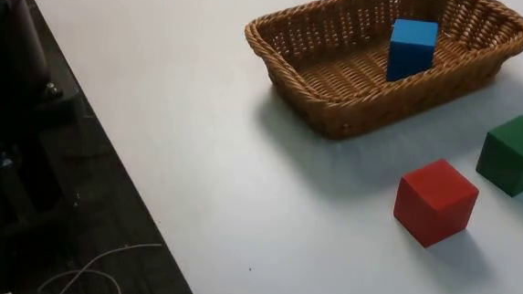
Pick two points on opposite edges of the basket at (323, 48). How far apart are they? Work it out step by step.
Real size ≈ 30.0 cm
Edges: (275, 85), (519, 15)
Size in pixels = sqrt((519 - 275)^2 + (85 - 15)^2) = 254 px
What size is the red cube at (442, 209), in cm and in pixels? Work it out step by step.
Real size ≈ 7.5 cm
Edges: (407, 174), (462, 229)
Size in pixels = sqrt((462 - 407)^2 + (229 - 174)^2) = 78 px
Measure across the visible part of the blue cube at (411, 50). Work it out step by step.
Real size ≈ 4.7 cm
Edges: (390, 49), (433, 53)
Size in pixels = sqrt((433 - 390)^2 + (53 - 49)^2) = 43 px
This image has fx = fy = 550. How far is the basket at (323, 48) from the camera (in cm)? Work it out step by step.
Depth = focal length * real size / size in pixels = 550 * 30.0 / 254 = 65.0 cm
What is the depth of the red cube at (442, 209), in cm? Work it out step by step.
Depth = focal length * real size / size in pixels = 550 * 7.5 / 78 = 52.9 cm
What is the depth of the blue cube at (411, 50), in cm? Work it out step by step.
Depth = focal length * real size / size in pixels = 550 * 4.7 / 43 = 60.1 cm
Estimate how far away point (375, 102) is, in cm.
56.2
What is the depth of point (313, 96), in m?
0.551
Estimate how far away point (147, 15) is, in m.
0.790
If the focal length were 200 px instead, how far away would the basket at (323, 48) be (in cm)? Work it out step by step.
Depth = focal length * real size / size in pixels = 200 * 30.0 / 254 = 23.6 cm
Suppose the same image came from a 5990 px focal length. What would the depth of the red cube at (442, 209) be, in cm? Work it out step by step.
Depth = focal length * real size / size in pixels = 5990 * 7.5 / 78 = 576.0 cm
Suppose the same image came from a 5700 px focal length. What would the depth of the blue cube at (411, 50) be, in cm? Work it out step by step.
Depth = focal length * real size / size in pixels = 5700 * 4.7 / 43 = 623.0 cm
